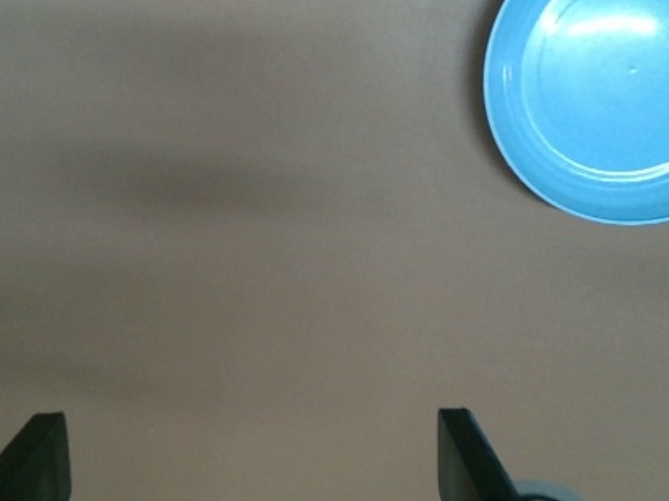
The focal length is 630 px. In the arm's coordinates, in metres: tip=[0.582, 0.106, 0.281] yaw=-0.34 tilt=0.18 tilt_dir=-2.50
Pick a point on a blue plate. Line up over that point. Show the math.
Blue plate: at (647, 73)
Spot straight below the gripper: (317, 169)
Offset right in the picture ≈ 0.210 m
Offset up in the picture ≈ 0.065 m
Picture right, in the arm's axes = (cos(yaw), sin(yaw)) = (cos(-0.34), sin(-0.34)) = (0.943, -0.333)
Picture up, in the arm's axes = (-sin(yaw), cos(yaw)) = (0.333, 0.943)
Move = offset right * picture right + offset up * picture up = 0.210 * (0.943, -0.333) + 0.065 * (0.333, 0.943) = (0.220, -0.009) m
Goal = tip + move = (0.582, 0.106) + (0.220, -0.009) = (0.802, 0.097) m
Distance to move = sqrt(0.220^2 + (-0.009)^2) = 0.220 m
Lined up before moving (within 0.02 m)? 0.220 >= 0.02, so no
